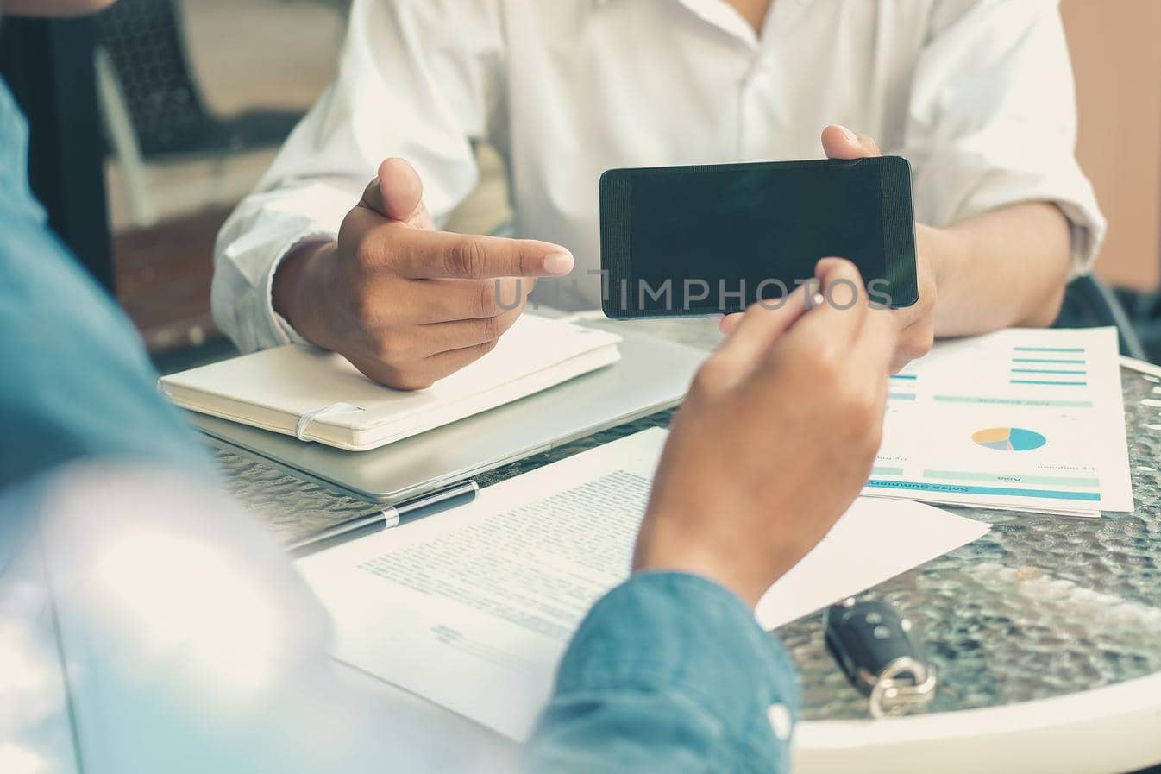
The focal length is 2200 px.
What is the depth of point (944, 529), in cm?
93.9
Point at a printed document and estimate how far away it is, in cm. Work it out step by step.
Location: (547, 573)
Edge pixels: (331, 611), (977, 523)
Size in the image = sqrt((977 - 331)^2 + (611 - 523)^2) = 652 px
Real size ≈ 26.7 cm
Depth = focal length * real size / size in the image = 2200 * 26.7 / 652 = 90.1 cm
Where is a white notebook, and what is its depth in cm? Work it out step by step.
Location: (383, 410)
Edge pixels: (179, 405), (614, 360)
Size in the image = sqrt((614 - 179)^2 + (405 - 360)^2) = 437 px
Real size ≈ 21.6 cm
Depth = focal length * real size / size in the image = 2200 * 21.6 / 437 = 108.7 cm
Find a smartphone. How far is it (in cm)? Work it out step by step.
Location: (754, 233)
Edge pixels: (602, 244), (914, 224)
Size in the image = sqrt((914 - 602)^2 + (244 - 224)^2) = 313 px
Real size ≈ 14.0 cm
Depth = focal length * real size / size in the image = 2200 * 14.0 / 313 = 98.4 cm
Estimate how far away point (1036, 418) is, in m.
1.05
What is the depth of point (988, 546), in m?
0.93
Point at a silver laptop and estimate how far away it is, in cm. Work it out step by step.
Location: (486, 431)
Edge pixels: (204, 431), (701, 361)
Size in the image = sqrt((701 - 204)^2 + (431 - 361)^2) = 502 px
Real size ≈ 24.0 cm
Depth = focal length * real size / size in the image = 2200 * 24.0 / 502 = 105.2 cm
